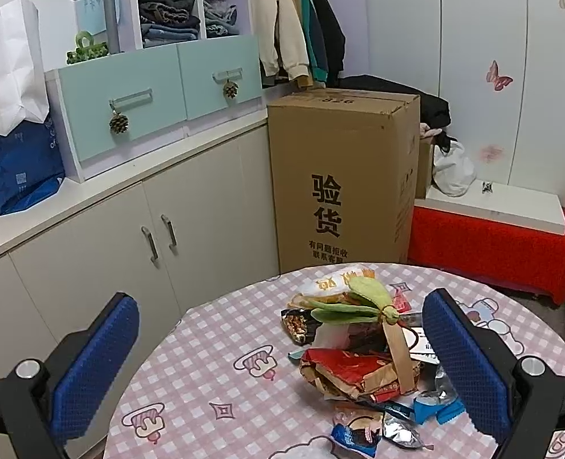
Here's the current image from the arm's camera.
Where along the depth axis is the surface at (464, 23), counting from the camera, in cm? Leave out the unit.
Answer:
116.7
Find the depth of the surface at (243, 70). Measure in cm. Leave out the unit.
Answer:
112.2
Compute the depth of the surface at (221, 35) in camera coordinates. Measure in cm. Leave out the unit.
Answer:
106.0
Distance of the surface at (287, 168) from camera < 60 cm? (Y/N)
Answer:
N
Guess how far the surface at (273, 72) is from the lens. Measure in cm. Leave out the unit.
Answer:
119.5
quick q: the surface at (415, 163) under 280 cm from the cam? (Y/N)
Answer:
Y
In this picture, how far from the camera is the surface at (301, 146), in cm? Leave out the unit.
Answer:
110.1
